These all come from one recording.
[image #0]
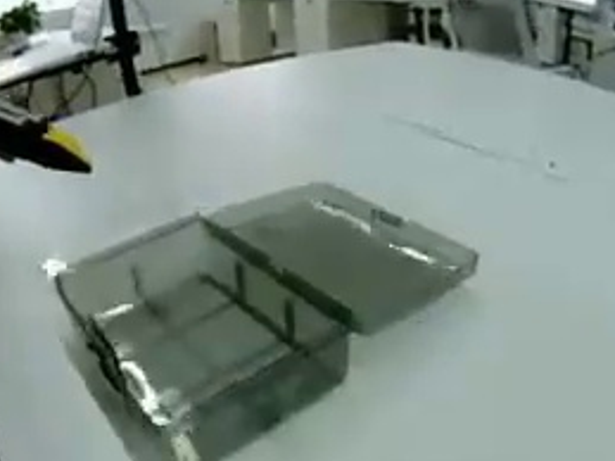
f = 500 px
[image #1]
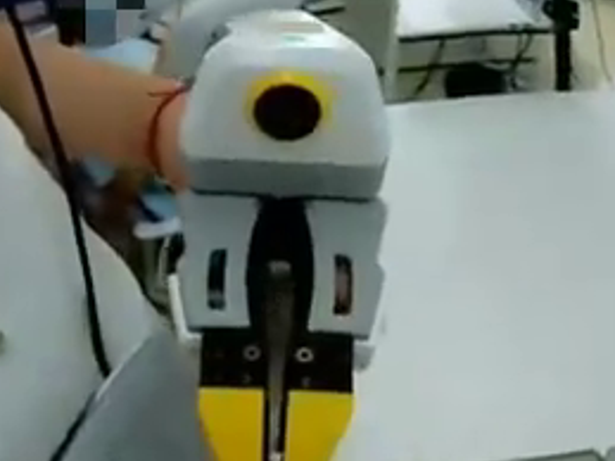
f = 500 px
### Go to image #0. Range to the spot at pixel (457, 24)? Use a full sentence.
The spot at pixel (457, 24) lies at roughly 83.7 inches from the camera.

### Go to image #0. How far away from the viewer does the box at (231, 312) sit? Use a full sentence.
From where the picture was taken, the box at (231, 312) is about 13.0 inches away.

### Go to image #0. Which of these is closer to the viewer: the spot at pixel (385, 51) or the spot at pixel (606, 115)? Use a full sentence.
Of the spot at pixel (385, 51) and the spot at pixel (606, 115), the one in front from the camera's view is the spot at pixel (606, 115).

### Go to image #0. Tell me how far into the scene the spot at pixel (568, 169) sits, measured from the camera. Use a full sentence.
The spot at pixel (568, 169) lies at roughly 21.3 inches from the camera.

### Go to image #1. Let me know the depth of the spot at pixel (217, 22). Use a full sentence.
Along the camera's viewing axis, the spot at pixel (217, 22) is 6.8 inches out.

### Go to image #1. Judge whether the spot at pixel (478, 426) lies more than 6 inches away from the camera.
yes

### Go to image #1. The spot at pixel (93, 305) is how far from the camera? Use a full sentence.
The distance from the camera to the spot at pixel (93, 305) is 10.1 inches.

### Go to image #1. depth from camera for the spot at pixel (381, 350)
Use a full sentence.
By my estimate, the spot at pixel (381, 350) is 16.3 inches from the camera.

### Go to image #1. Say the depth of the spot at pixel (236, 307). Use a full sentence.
The camera is separated from the spot at pixel (236, 307) by 6.7 inches.

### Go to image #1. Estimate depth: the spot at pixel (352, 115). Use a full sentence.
The spot at pixel (352, 115) appears at a camera distance of 6.5 inches.

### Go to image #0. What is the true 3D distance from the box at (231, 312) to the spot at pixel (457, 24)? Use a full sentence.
Measured in 3D, the distance from the box at (231, 312) to the spot at pixel (457, 24) is 86.4 inches.

